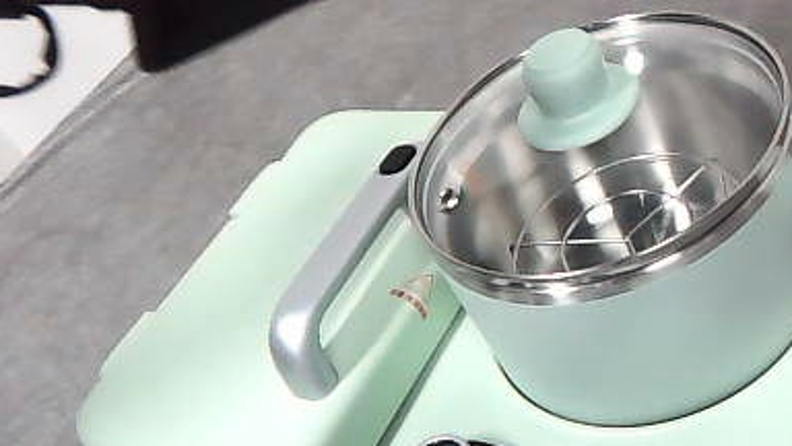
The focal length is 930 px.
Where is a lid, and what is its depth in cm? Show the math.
Position in the image: (595, 166)
Edges: (425, 235), (784, 73)
Size in the image = √((784 - 425)² + (235 - 73)²) = 394 px
Actual size ≈ 15.4 cm
Depth = focal length × actual size / size in the image = 930 × 15.4 / 394 = 36.4 cm
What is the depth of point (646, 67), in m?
0.389
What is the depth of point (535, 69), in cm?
34.3
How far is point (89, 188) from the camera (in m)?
0.837
